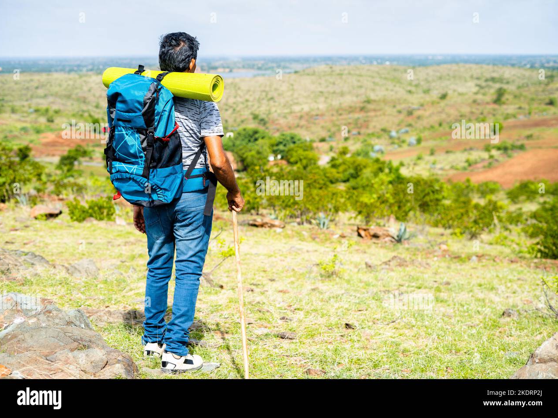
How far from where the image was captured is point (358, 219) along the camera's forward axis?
10.9 meters

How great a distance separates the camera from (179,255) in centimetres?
262

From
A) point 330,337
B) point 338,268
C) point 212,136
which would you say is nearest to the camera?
point 212,136

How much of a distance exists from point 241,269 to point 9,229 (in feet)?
12.0

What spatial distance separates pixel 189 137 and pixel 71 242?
4613 mm

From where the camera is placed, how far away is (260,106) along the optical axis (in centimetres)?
6313

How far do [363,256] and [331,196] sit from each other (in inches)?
114

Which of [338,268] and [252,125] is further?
[252,125]

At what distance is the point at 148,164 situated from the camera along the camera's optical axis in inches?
93.3

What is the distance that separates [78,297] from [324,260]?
325cm

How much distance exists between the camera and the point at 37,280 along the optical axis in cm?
432

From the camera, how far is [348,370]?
2913 mm

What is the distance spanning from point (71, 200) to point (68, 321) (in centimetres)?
734

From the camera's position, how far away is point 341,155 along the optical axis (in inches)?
1072

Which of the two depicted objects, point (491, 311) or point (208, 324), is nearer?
point (208, 324)

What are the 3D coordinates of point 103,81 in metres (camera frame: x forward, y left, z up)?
(2.73, 0.99, 0.72)

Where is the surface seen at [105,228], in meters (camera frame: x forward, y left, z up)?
(7.69, 2.77, -0.30)

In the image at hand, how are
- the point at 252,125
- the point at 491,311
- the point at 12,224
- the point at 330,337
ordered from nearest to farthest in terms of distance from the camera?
the point at 330,337
the point at 491,311
the point at 12,224
the point at 252,125

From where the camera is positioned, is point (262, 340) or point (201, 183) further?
point (262, 340)

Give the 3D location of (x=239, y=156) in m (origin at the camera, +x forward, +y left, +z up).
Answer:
(30.99, 2.56, 3.36)

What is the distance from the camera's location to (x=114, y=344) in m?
3.00

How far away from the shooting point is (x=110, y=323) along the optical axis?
135 inches

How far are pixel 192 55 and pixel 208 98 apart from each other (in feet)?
1.13
